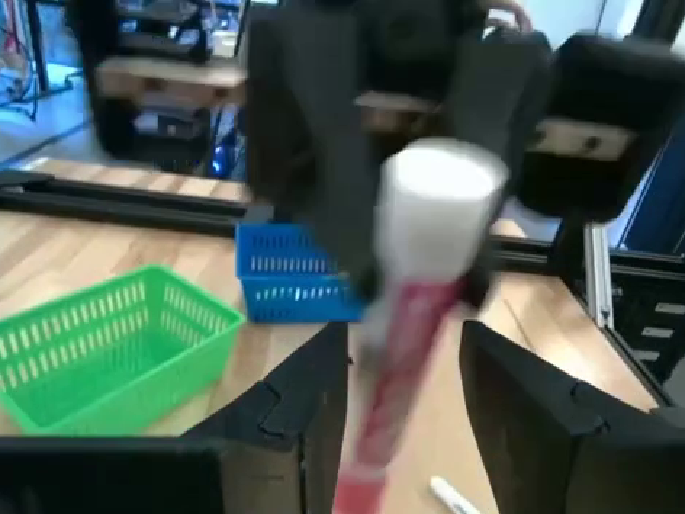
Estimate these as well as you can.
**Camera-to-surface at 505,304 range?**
The surface at 505,304 sits about 54.0 cm away.

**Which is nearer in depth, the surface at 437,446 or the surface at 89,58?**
That's the surface at 89,58.

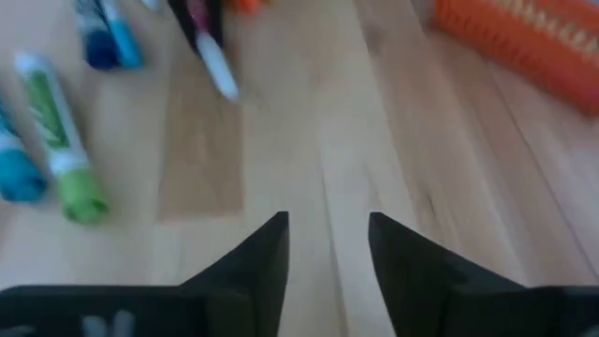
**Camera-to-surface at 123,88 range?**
The surface at 123,88 sits about 19.2 cm away.

